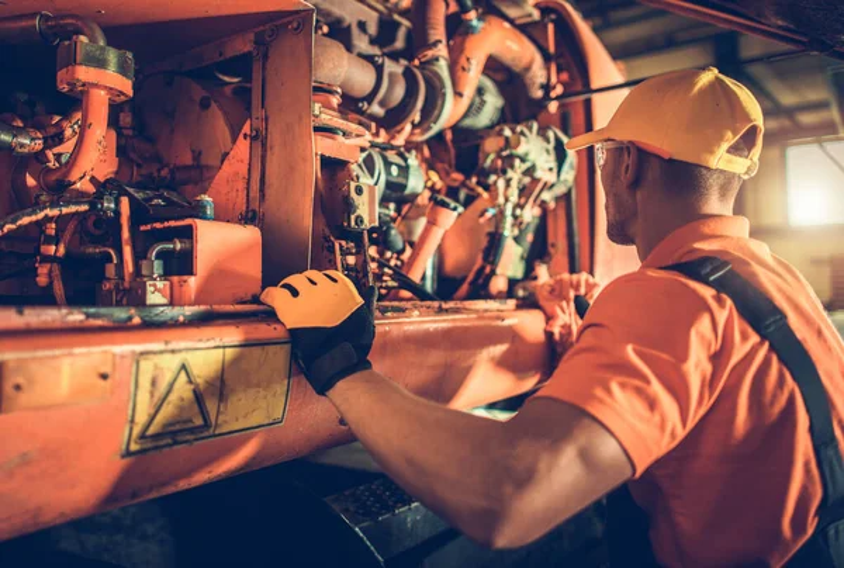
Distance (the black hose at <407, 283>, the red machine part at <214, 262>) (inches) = 26.9
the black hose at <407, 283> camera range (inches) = 64.8
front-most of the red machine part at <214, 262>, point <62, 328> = point <62, 328>
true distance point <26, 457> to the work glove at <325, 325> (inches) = 14.1
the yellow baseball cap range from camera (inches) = 37.3
